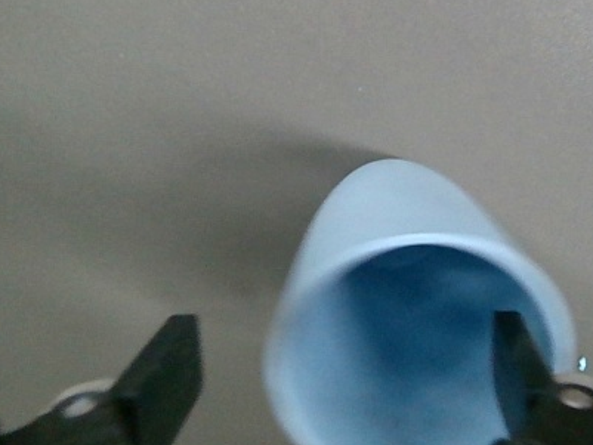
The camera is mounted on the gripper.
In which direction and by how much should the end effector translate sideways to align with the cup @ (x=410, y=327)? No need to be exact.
Right: 2 cm.

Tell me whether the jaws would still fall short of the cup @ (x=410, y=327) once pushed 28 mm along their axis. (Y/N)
Y.

